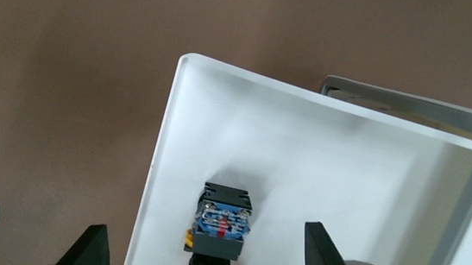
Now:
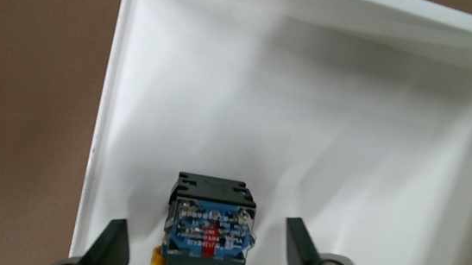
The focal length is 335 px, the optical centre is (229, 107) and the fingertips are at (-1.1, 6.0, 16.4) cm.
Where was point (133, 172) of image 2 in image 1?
[176, 180]
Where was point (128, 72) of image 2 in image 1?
[176, 117]
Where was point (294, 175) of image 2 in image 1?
[282, 189]
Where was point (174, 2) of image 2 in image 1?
[208, 74]
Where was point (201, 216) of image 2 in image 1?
[217, 212]
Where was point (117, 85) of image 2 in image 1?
[169, 125]
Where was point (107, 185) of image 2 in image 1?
[158, 187]
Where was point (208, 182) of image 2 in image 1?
[223, 190]
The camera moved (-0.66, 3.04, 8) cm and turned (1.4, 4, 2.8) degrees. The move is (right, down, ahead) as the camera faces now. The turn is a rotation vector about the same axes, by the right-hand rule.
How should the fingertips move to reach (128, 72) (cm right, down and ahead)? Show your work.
Same point in image 1: (176, 117)
Lens distortion: small
Corrected for the turn = (176, 117) rotated by (-1.4, -4, -2.8) degrees = (152, 129)
Shift in y = 129 - 72 = 57 px
Pixels from centre = 129 - 107 = 22 px
Depth = (focal length * move down - pixels from centre * move ahead) / shift = (335 * 3.04 - 22 * 8) / 57 = (1018.4 - 176) / 57 = 842.4 / 57 = 14.8 cm
Right of the camera = (x - centre x) * depth / focal length = (128 - 229) * 14.8 / 335 = -4.5 cm
Down from the camera = (y - centre y) * depth / focal length = (72 - 107) * 14.8 / 335 = -1.5 cm
Offset = (right, down, depth) - fingertips = (-4.5, -1.5, 14.8) - (-1.1, 6.0, 16.4) = (-3.4, -7.5, -1.6) cm
Is that point where the fingertips would close? no
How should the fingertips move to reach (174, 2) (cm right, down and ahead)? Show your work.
Same point in image 1: (208, 74)
Lens distortion: small
Corrected for the turn = (208, 74) rotated by (-1.4, -4, -2.8) degrees = (183, 84)
Shift in y = 84 - 2 = 82 px
Pixels from centre = 84 - 107 = -23 px
Depth = (focal length * move down - pixels from centre * move ahead) / shift = (335 * 3.04 - (-23) * 8) / 82 = (1018.4 - (-184)) / 82 = 1202.4 / 82 = 14.7 cm
Right of the camera = (x - centre x) * depth / focal length = (174 - 229) * 14.7 / 335 = -2.4 cm
Down from the camera = (y - centre y) * depth / focal length = (2 - 107) * 14.7 / 335 = -4.6 cm
Offset = (right, down, depth) - fingertips = (-2.4, -4.6, 14.7) - (-1.1, 6.0, 16.4) = (-1.3, -10.6, -1.7) cm
Is that point where the fingertips would close? no
